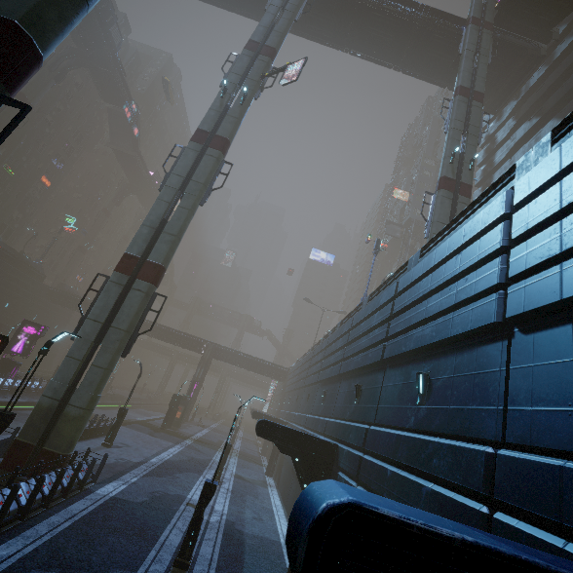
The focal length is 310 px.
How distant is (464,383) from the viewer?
22.8 feet

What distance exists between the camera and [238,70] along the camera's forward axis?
21426mm

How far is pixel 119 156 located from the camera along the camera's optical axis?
190 ft

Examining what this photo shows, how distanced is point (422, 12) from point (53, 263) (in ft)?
227

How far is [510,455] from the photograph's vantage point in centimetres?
488

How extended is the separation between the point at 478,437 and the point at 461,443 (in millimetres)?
366

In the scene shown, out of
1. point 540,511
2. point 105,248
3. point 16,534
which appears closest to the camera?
point 540,511

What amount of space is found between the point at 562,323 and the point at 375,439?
21.9 feet

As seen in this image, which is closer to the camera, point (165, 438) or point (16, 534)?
point (16, 534)

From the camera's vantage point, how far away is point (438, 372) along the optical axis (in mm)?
8122

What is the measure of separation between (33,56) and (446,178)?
20752mm

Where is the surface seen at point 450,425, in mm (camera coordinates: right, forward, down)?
(3702, 6881, 3147)

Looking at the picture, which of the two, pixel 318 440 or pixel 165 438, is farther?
pixel 165 438

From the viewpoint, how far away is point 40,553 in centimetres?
831

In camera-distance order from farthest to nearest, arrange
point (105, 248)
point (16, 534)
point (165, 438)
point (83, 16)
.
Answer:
1. point (105, 248)
2. point (165, 438)
3. point (16, 534)
4. point (83, 16)

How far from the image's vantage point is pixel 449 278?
8849 mm

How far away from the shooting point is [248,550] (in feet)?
41.0

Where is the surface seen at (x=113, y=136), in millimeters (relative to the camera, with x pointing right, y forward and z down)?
(-29823, 55067, -25643)

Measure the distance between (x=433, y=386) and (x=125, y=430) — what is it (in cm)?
2816

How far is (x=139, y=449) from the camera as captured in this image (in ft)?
73.5

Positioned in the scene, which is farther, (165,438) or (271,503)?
(165,438)

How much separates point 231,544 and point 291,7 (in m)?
34.2

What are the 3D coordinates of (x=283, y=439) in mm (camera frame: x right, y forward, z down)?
(-137, 13033, 6506)
